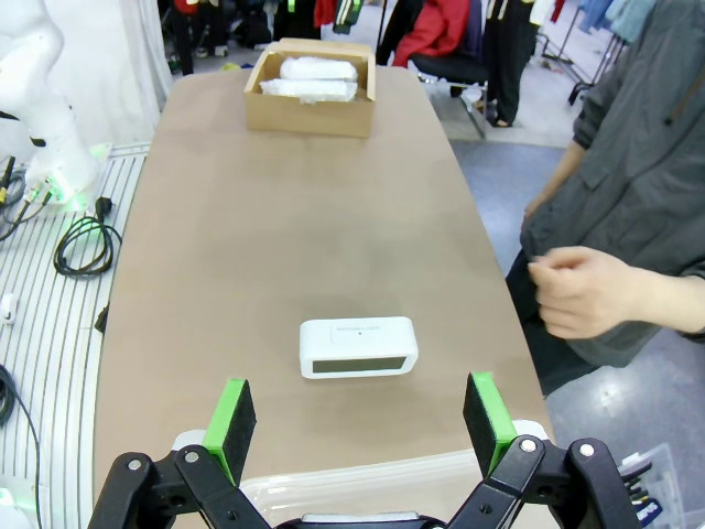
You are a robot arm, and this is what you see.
closer: the clock at <359, 348> or the wrapped clocks at <317, 76> = clock
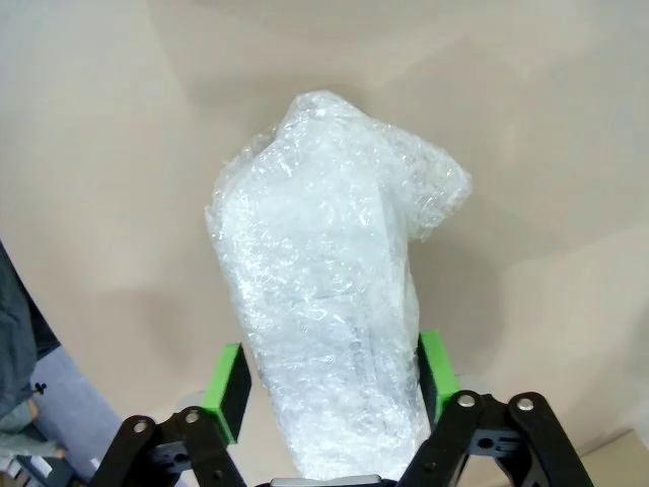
closer: the bubble-wrapped clock at <325, 275> or the spot at pixel <344, 64> = bubble-wrapped clock at <325, 275>
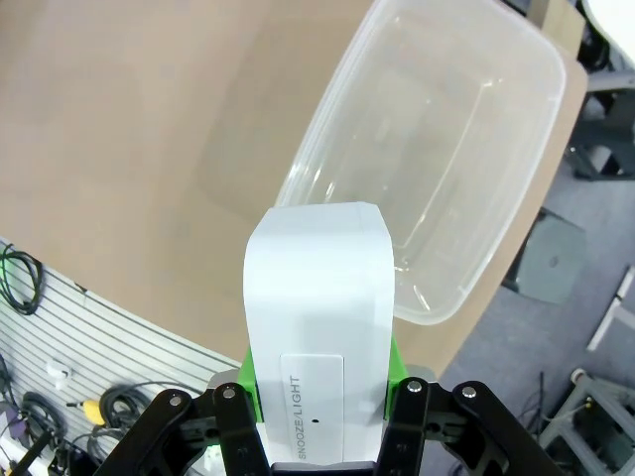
closer: the spot at pixel <424, 193> or the bare white clock at <317, 326> = bare white clock at <317, 326>
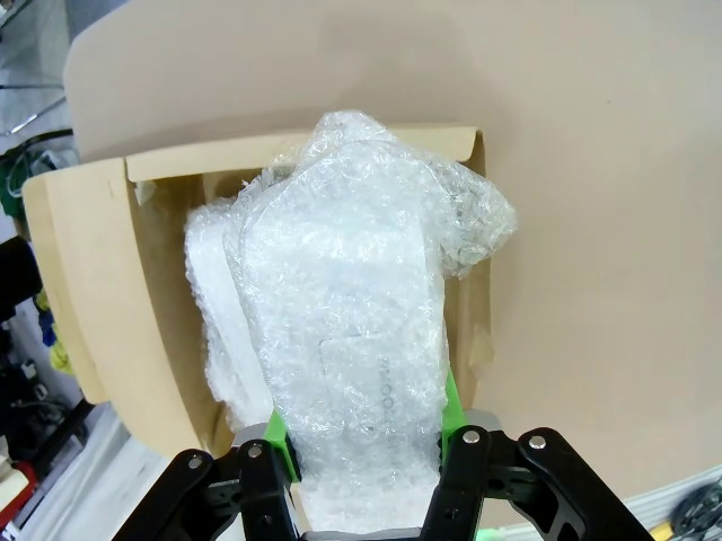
closer: the box at <95, 271> or the wrapped clock at <349, 304> = wrapped clock
